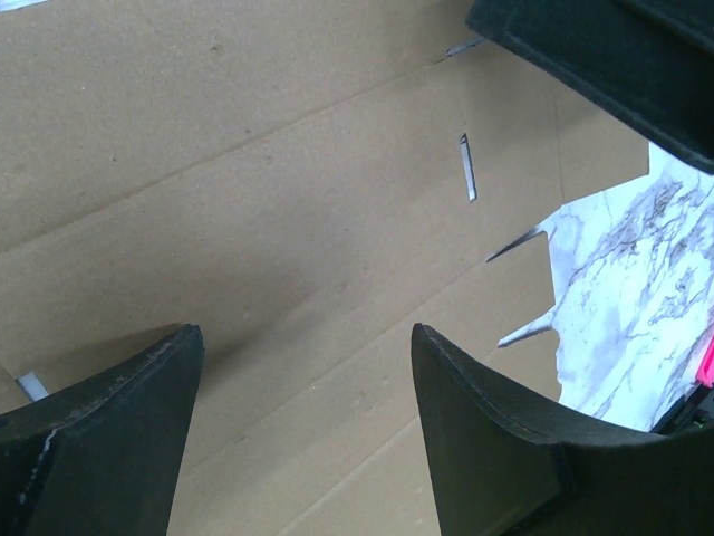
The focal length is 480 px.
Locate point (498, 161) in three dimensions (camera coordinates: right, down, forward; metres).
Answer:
(0.062, -0.047, 0.220)

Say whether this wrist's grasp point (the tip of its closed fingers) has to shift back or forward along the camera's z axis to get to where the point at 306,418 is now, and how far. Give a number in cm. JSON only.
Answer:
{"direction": "forward", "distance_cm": 3.7}

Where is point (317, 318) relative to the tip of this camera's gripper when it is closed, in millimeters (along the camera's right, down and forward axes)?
(1, -2, 30)

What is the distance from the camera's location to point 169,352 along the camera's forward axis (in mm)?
114

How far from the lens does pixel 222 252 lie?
14.9cm

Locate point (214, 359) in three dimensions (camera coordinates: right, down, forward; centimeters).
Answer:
(-4.7, 3.0, 15.6)

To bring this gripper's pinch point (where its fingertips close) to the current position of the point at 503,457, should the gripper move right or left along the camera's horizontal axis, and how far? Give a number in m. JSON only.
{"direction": "right", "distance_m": 0.038}

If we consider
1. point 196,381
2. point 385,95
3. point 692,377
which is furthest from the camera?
point 692,377

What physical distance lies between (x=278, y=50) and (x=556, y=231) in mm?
178

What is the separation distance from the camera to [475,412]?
8.6 centimetres

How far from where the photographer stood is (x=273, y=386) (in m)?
0.173

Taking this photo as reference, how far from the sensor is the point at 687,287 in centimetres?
39.3

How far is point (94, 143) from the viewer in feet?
0.398

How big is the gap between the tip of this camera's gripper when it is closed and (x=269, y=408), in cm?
4.2

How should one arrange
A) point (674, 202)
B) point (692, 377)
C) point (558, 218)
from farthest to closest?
point (692, 377) → point (674, 202) → point (558, 218)

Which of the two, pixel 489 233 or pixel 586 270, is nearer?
pixel 489 233

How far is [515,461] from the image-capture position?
6.9 cm

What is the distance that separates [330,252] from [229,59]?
0.072 m

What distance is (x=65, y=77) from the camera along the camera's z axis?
0.114 m

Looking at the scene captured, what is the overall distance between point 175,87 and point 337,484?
16.5 cm

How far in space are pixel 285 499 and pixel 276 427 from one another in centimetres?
3.4

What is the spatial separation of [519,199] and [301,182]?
0.398ft

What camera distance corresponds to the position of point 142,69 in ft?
0.409

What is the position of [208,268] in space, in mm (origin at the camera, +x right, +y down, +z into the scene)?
(-47, 0, 148)

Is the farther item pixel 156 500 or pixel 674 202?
pixel 674 202

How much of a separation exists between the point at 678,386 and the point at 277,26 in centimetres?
45.6

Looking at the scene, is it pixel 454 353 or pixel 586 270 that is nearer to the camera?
pixel 454 353
